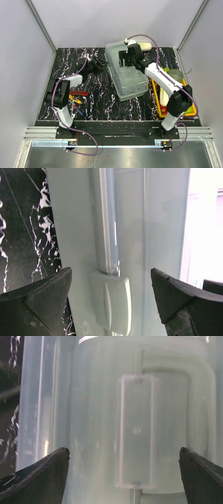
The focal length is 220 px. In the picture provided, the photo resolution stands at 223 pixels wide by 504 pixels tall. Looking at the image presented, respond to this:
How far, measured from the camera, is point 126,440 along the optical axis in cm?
15.9

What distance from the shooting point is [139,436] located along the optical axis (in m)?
0.157

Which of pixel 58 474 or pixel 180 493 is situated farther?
pixel 180 493

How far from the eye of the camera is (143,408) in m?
0.159

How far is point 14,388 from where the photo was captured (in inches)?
8.53

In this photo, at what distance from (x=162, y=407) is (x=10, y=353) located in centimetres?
36.9

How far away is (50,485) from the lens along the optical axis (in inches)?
4.52

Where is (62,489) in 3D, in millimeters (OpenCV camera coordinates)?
(-30, 43, 135)

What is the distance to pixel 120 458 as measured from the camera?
0.526 ft

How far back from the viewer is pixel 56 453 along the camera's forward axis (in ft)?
0.433

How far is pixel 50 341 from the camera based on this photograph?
18.6cm

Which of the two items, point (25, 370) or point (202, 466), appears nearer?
point (202, 466)

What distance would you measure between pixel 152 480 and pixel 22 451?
0.105 metres

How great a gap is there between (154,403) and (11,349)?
1.206 ft

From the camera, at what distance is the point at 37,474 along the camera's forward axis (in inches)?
3.90

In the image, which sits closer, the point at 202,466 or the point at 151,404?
the point at 202,466

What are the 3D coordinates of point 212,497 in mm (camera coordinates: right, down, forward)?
(44, 33, 91)

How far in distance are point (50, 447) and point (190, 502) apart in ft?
0.363

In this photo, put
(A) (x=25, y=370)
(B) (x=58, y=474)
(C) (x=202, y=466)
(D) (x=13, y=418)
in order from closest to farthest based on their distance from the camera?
(C) (x=202, y=466) → (B) (x=58, y=474) → (A) (x=25, y=370) → (D) (x=13, y=418)

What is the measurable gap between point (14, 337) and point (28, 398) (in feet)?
0.992

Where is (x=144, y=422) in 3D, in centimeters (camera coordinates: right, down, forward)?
(2.4, 0.2, 15.8)

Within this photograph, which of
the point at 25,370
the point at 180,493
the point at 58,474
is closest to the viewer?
the point at 58,474
